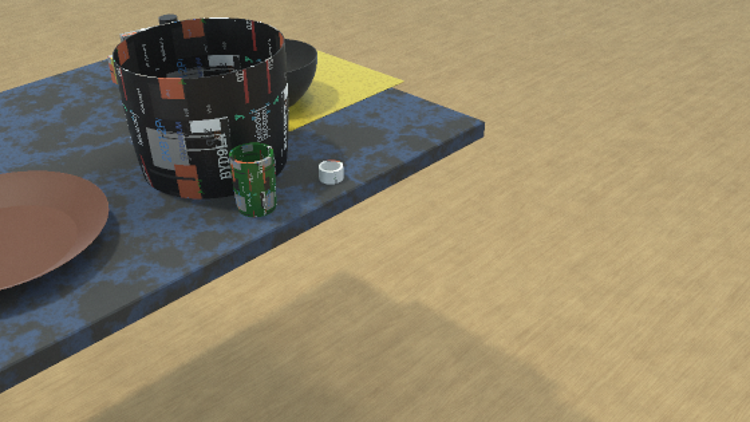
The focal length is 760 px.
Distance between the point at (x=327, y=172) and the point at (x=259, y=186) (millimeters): 118
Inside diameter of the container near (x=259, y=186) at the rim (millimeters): 48
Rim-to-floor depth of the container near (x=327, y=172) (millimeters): 14
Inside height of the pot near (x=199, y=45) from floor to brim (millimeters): 171
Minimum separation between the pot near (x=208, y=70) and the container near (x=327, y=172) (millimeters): 54
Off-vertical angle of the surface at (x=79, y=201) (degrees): 58
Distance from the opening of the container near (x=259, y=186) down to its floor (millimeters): 77
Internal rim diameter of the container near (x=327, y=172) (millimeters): 27
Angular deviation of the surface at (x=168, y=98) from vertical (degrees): 0
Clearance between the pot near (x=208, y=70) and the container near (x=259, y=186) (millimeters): 6
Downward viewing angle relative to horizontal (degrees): 32
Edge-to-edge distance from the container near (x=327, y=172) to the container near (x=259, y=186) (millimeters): 76
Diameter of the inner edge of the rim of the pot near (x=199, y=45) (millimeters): 222
